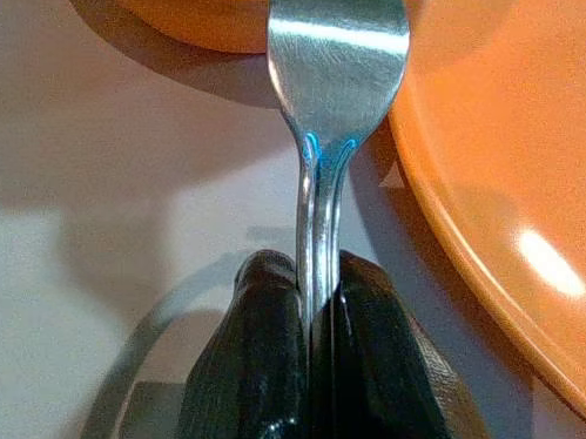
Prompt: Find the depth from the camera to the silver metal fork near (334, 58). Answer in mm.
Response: 96 mm.

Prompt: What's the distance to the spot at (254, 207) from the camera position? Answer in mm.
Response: About 131 mm from the camera.

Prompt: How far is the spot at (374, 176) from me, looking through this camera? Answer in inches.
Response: It's about 5.6 in away.

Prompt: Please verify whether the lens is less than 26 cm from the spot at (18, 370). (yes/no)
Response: Yes

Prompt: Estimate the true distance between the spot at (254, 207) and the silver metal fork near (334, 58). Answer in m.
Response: About 0.049 m apart.

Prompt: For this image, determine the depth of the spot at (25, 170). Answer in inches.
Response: The camera is 5.0 in from the spot at (25, 170).

